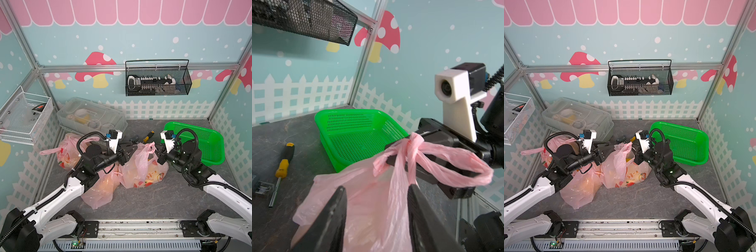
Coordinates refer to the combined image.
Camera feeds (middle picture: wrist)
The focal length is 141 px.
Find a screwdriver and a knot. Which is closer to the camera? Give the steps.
Screwdriver: at (284, 161), depth ≈ 39.7 cm
Knot: at (413, 139), depth ≈ 16.2 cm
Depths: 16.2 < 39.7
Closer: knot
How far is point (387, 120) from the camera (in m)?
0.721
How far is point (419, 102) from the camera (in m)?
0.709
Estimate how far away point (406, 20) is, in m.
0.659
